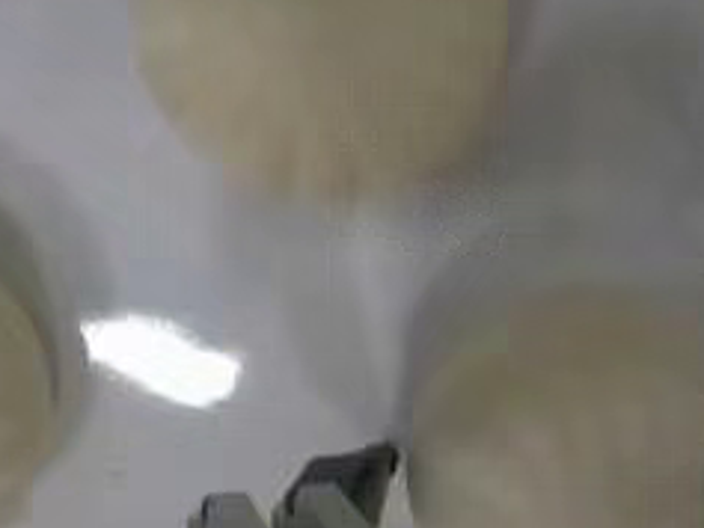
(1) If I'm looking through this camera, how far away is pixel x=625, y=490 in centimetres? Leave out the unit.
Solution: 21.6
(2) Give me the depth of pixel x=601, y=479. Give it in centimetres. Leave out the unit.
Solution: 21.6
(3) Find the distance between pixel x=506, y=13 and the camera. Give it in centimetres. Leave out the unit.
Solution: 21.3
